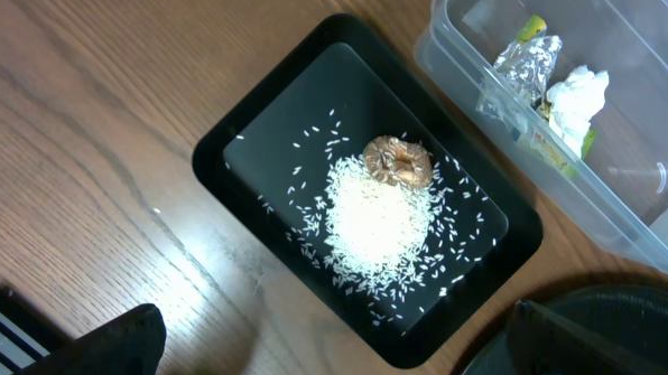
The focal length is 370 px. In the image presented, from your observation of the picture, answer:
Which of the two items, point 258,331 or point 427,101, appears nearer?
point 427,101

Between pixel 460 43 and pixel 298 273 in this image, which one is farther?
pixel 298 273

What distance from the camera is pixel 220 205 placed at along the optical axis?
33.6 cm

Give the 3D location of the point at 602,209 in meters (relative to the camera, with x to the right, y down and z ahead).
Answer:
(0.214, 0.018, 0.286)

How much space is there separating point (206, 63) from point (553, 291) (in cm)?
40.4

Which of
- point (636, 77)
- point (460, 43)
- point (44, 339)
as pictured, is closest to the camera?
point (460, 43)

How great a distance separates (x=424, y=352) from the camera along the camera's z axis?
1.085 ft

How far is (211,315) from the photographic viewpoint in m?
0.342

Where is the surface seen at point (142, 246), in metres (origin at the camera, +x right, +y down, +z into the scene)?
(-0.176, 0.055, 0.334)

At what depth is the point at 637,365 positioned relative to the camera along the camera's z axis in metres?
0.060

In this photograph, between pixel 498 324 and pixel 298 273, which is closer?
pixel 298 273

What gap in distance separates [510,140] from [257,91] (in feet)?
0.765

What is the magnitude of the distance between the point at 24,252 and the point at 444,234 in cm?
38.7

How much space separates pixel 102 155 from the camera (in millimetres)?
326

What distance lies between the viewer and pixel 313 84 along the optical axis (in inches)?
13.08

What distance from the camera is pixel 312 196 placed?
1.110ft

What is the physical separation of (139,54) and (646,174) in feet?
1.648

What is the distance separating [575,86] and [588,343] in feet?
1.069

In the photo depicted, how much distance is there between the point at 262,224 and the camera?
33.2cm

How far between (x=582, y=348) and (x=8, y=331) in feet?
1.371

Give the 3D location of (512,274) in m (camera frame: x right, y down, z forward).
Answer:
(0.179, 0.088, 0.361)

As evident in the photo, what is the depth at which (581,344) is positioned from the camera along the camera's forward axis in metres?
0.068

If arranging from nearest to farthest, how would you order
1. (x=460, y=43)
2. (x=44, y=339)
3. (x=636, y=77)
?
(x=460, y=43) < (x=44, y=339) < (x=636, y=77)
